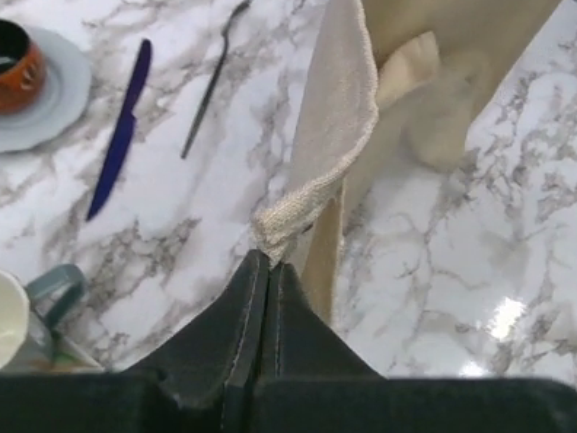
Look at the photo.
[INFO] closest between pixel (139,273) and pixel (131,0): Pixel (139,273).
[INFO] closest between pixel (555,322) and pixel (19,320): Pixel (19,320).
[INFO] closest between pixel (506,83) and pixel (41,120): Pixel (41,120).
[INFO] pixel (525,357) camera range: 518 mm.
